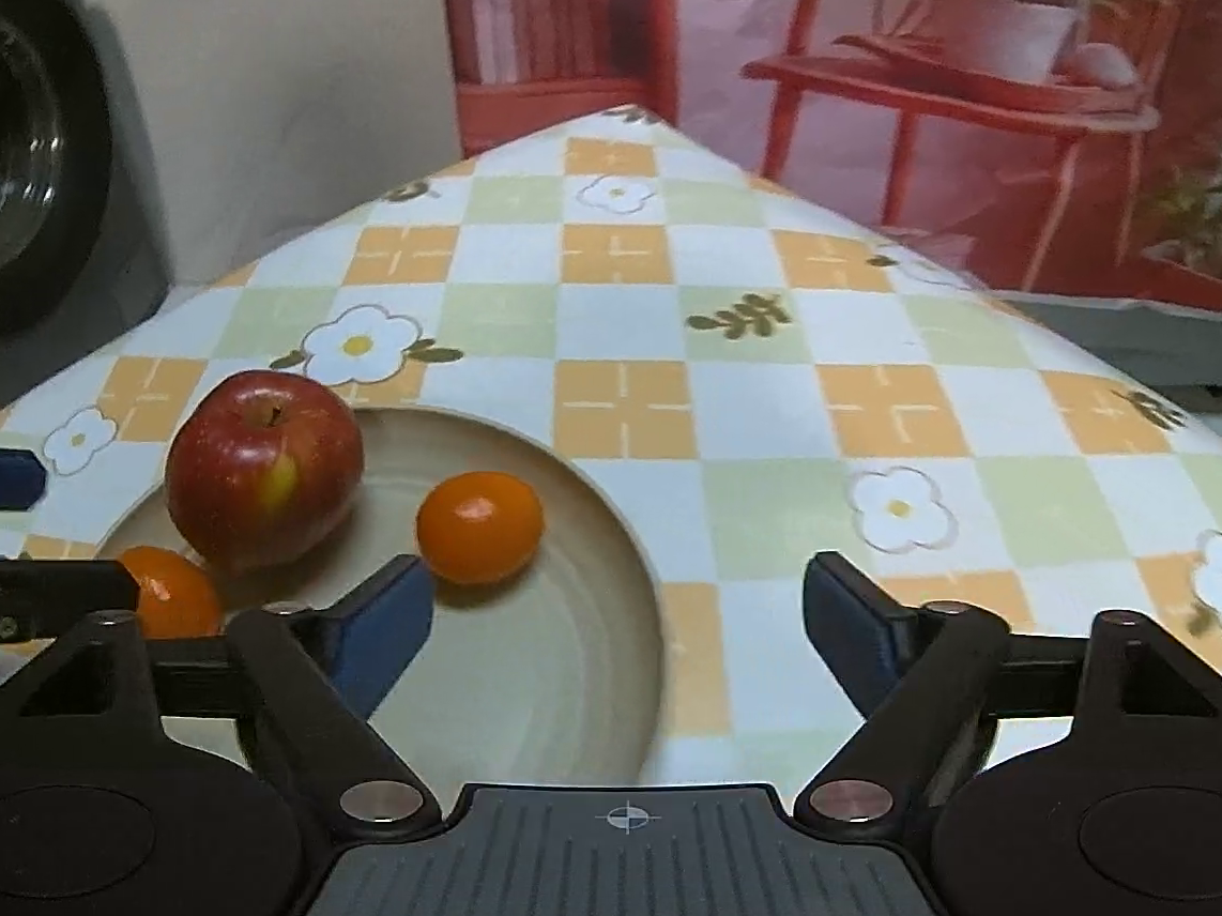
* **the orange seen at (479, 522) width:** 4.0 centimetres
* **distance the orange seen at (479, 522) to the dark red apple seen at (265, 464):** 6.7 centimetres
